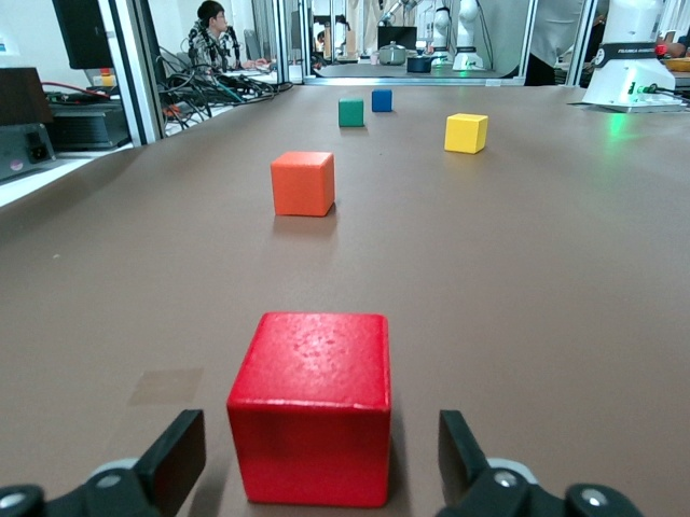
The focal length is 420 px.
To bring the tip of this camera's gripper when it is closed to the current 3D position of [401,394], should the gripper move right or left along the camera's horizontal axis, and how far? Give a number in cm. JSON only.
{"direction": "right", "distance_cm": 3.4}

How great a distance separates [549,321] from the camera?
0.788 ft

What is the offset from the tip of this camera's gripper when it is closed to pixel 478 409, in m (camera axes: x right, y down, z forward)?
(0.067, 0.002, 0.017)

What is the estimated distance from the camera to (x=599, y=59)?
1032mm

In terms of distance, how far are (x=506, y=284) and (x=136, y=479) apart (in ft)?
0.777

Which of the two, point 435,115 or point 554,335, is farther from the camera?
point 435,115

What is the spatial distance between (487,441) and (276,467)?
0.086 m

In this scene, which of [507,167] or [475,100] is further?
[475,100]

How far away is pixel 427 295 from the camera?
0.265 meters

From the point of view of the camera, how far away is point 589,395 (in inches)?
7.38

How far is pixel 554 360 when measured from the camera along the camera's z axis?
0.687 feet

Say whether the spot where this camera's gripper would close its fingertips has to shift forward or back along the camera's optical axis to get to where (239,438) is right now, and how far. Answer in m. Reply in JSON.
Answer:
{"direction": "back", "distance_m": 0.035}

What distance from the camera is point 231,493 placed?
0.148 m

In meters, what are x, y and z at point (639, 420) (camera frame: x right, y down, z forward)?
(0.123, 0.067, 0.175)

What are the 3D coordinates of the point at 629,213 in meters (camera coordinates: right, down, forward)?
(0.268, -0.047, 0.395)

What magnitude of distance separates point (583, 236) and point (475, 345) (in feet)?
0.634

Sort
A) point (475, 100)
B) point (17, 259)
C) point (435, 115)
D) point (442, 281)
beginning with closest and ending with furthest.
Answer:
point (442, 281)
point (17, 259)
point (435, 115)
point (475, 100)

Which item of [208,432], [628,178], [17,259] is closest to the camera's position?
[208,432]

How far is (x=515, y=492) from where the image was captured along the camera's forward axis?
10.0 centimetres

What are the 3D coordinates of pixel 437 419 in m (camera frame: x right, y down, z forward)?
(0.038, 0.066, 0.177)

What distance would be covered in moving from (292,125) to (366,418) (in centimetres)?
80.8

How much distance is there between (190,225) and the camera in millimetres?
370

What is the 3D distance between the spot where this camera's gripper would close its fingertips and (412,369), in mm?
58

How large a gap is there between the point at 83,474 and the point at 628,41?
126.1 cm

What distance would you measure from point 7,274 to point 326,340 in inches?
10.85

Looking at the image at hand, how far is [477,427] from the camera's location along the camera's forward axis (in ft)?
0.567

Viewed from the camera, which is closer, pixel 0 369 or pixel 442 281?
pixel 0 369
